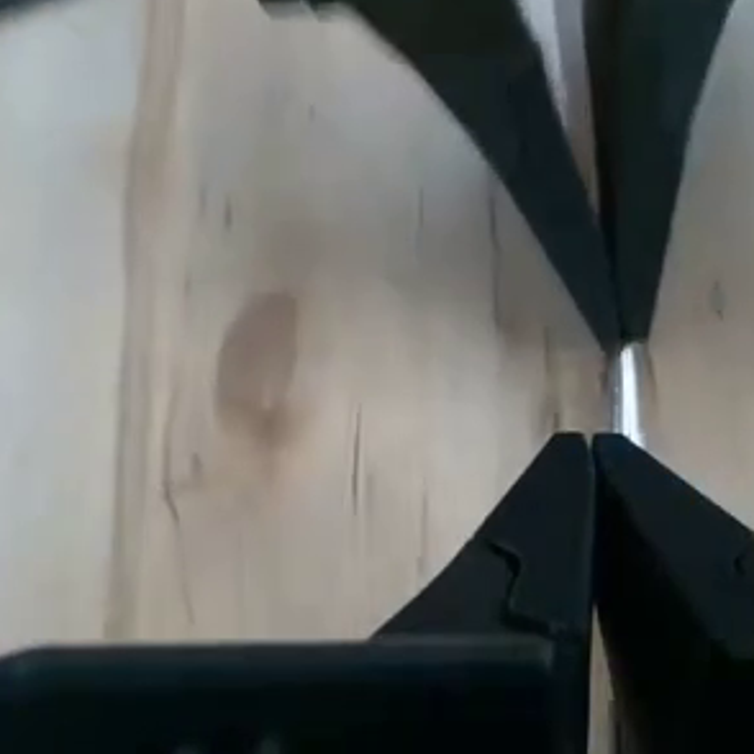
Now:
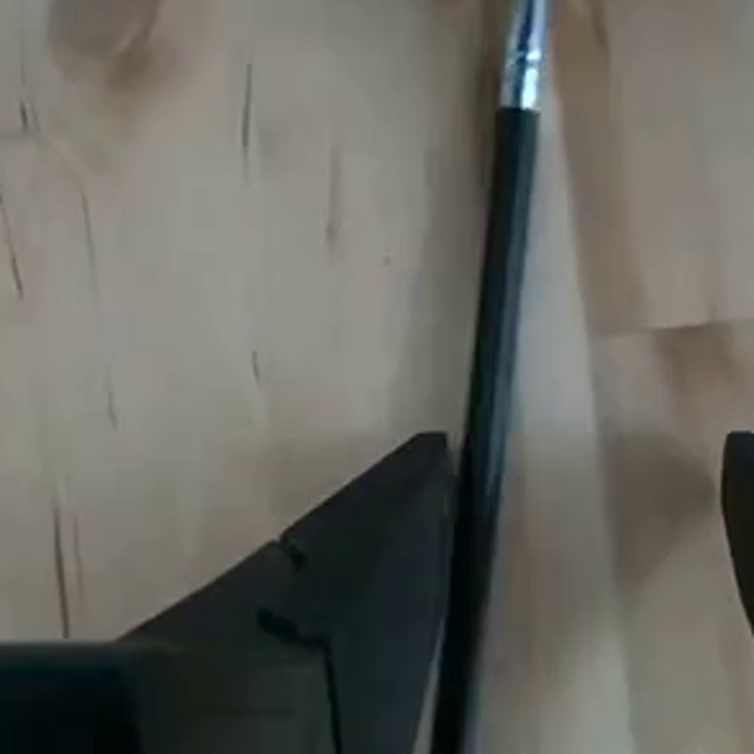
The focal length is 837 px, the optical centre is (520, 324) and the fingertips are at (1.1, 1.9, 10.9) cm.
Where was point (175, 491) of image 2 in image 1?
out of view
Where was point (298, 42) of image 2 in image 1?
[400, 392]
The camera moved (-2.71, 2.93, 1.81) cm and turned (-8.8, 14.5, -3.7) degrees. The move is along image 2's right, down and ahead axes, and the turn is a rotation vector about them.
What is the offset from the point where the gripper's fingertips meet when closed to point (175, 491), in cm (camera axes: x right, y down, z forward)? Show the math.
Same point in image 1: out of view, so can't triangulate
Estimated depth ≈ 10.9 cm
Right of the camera = (x - centre x) * depth / focal length = (175 - 520) * 10.9 / 837 = -4.5 cm
Down from the camera = (y - centre y) * depth / focal length = (491 - 324) * 10.9 / 837 = 2.2 cm
From the fingertips = (right, down, depth) - fingertips = (-4.5, 2.2, 10.9) - (1.1, 1.9, 10.9) = (-5.6, 0.3, 0.0) cm
Between the fingers? no
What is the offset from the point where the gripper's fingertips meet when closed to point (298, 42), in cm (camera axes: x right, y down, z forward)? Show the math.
Same point in image 1: (400, 392)
Lens distortion: small
Corrected for the turn = (400, 392) rotated by (8.8, -14.5, 3.7) degrees = (170, 247)
Shift in y = 247 - 42 = 205 px
Pixels from centre = 247 - 324 = -77 px
Depth = (focal length * move down - pixels from centre * move ahead) / shift = (837 * 2.93 - (-77) * 1.81) / 205 = (2452.41 - (-139.37)) / 205 = 2591.78 / 205 = 12.6 cm
Right of the camera = (x - centre x) * depth / focal length = (298 - 520) * 12.6 / 837 = -3.3 cm
Down from the camera = (y - centre y) * depth / focal length = (42 - 324) * 12.6 / 837 = -4.2 cm
From the fingertips = (right, down, depth) - fingertips = (-3.3, -4.2, 12.6) - (1.1, 1.9, 10.9) = (-4.4, -6.1, 1.7) cm
Between the fingers? no
